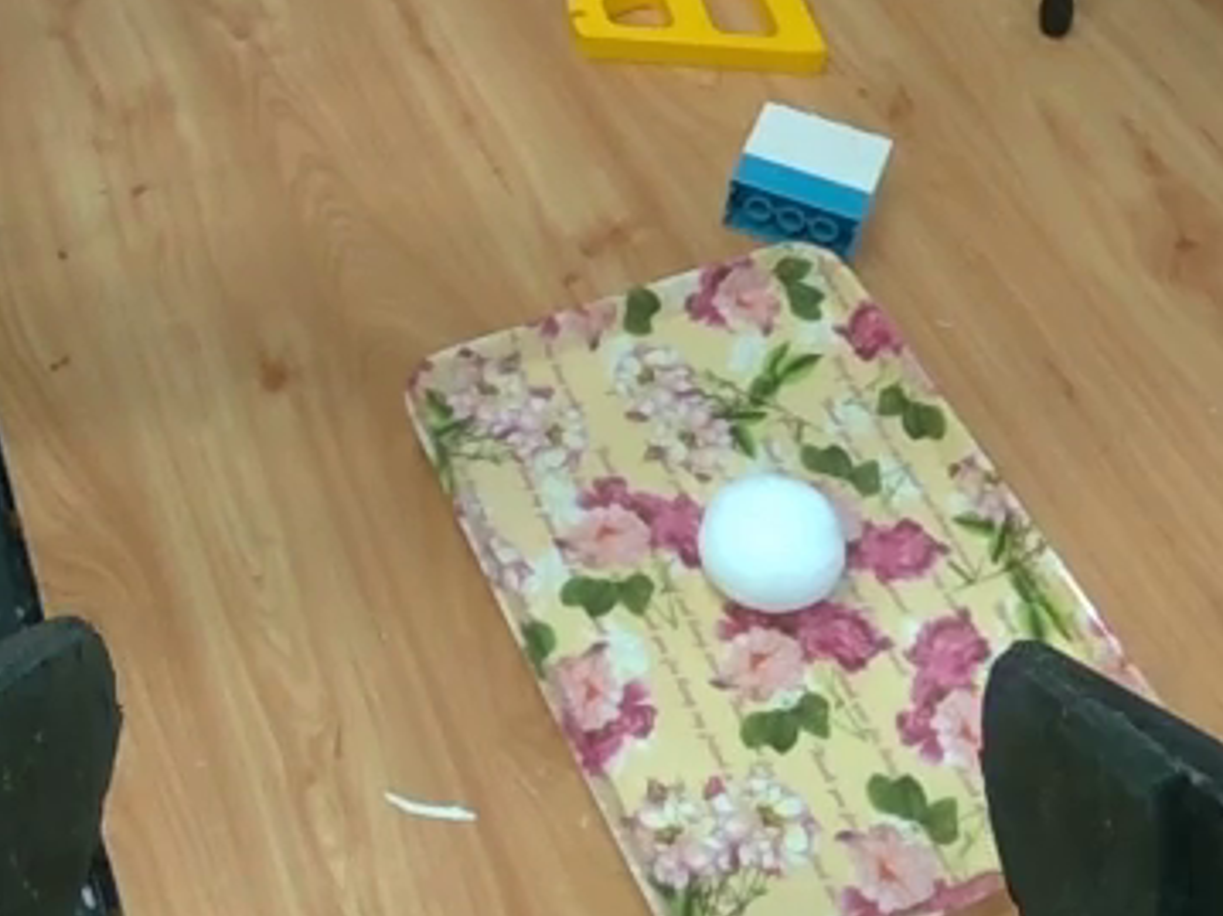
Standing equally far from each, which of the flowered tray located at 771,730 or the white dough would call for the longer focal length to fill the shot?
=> The white dough.
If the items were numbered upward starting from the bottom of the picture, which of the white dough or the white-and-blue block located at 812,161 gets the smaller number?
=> The white dough.
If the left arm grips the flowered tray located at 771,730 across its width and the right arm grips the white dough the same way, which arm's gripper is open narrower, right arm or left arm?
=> Right arm.
